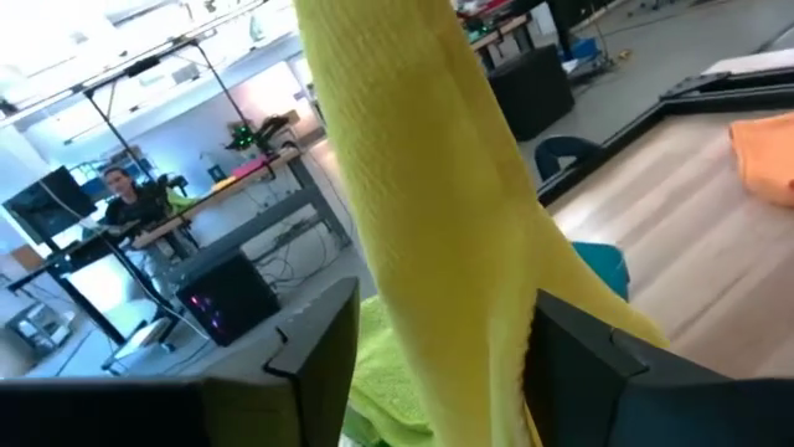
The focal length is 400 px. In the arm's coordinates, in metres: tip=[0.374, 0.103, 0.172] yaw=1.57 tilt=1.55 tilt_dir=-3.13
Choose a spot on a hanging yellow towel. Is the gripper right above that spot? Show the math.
Hanging yellow towel: at (422, 211)
Spot straight below the gripper: (437, 297)
Error right in the image ≈ 0.007 m, ignoring height (the point only appears left of the landing spot because of the viewpoint)
Error up in the image ≈ -0.001 m
Image right, in the arm's axes = (cos(yaw), sin(yaw)) = (cos(1.57), sin(1.57)) = (0.001, 1.000)
Image up, in the arm's axes = (-sin(yaw), cos(yaw)) = (-1.000, 0.001)
Move = error right · image right + error up · image up = 0.007 · (0.001, 1.000) + (-0.001) · (-1.000, 0.001) = (0.001, 0.007) m
New position = tip + move = (0.374, 0.103) + (0.001, 0.007) = (0.375, 0.110) m
Distance to move = √(0.001² + 0.007²) = 0.007 m
Lined up (within 0.02 m)? 0.007 < 0.02, so yes
